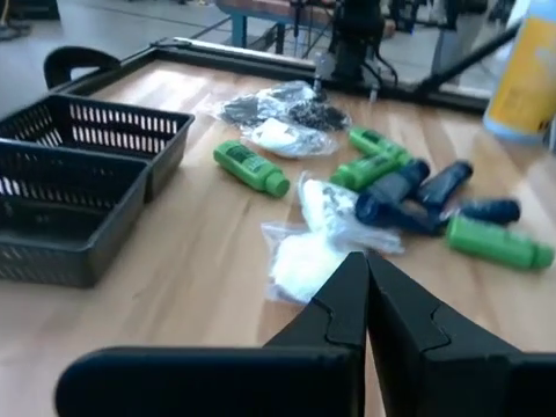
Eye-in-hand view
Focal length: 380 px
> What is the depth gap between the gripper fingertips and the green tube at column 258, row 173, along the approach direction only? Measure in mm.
293 millimeters
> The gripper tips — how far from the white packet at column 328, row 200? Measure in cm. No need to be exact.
25 centimeters
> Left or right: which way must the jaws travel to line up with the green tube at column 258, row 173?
left
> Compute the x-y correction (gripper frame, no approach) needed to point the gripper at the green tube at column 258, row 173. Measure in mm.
left 86 millimeters and down 43 millimeters
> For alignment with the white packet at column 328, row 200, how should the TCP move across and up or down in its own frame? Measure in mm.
left 12 millimeters and down 56 millimeters
